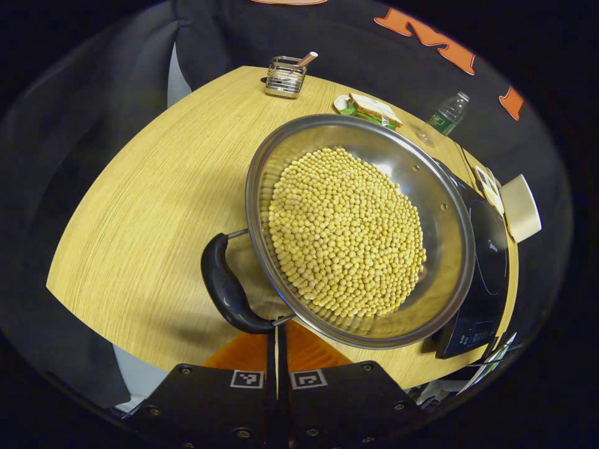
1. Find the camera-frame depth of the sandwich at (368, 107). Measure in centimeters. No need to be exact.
28 cm or so.
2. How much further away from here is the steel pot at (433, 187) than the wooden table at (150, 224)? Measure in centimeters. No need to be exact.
Roughly 7 cm farther from the camera.
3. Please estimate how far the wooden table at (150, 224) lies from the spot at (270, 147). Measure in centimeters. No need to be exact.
It's about 15 cm.
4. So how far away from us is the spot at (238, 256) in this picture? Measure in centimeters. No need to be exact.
18 cm from the camera.
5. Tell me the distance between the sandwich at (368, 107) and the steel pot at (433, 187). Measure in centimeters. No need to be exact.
About 19 cm, straight-line.
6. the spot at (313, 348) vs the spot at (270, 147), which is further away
I think the spot at (270, 147).
